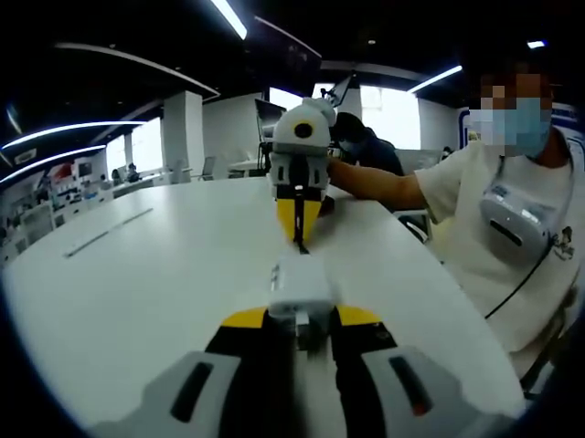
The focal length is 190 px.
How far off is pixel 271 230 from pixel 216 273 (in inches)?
4.35

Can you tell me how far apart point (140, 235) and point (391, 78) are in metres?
5.05

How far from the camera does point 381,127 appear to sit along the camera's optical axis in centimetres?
407.4

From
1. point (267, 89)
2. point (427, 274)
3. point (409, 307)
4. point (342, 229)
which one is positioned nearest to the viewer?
point (409, 307)

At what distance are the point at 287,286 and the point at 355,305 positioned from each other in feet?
0.20

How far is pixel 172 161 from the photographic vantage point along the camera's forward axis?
357.6 centimetres

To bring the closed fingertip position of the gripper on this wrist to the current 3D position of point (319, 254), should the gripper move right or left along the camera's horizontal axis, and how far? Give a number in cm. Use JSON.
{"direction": "right", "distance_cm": 2.7}

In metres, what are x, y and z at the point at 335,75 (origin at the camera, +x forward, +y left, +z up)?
(3.435, -0.884, 3.252)

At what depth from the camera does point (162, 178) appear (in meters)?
2.45

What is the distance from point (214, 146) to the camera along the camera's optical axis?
15.014ft

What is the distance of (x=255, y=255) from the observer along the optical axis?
7.94 inches

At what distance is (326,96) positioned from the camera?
5.187 feet

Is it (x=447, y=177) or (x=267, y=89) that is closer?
(x=447, y=177)

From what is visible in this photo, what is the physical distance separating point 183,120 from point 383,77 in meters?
4.62

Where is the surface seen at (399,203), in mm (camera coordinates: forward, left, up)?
(377, -227, 32)

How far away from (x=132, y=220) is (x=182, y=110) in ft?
13.95

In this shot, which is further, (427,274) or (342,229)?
(342,229)

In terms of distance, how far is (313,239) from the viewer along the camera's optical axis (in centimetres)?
23.4

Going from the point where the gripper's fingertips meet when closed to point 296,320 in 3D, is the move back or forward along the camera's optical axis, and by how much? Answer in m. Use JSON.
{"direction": "back", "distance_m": 0.037}

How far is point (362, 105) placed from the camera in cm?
397.6

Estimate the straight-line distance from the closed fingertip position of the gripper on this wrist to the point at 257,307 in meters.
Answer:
0.03

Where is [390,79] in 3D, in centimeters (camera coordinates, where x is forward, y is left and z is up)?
(327.6, -224.7, 328.3)

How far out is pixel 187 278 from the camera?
0.520 ft

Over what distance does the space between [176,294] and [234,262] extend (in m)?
0.07

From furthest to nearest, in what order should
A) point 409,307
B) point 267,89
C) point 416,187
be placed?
1. point 267,89
2. point 416,187
3. point 409,307

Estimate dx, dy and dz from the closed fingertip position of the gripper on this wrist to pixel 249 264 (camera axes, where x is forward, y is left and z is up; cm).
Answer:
(6.1, 4.5, 0.4)

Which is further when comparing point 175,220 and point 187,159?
point 187,159
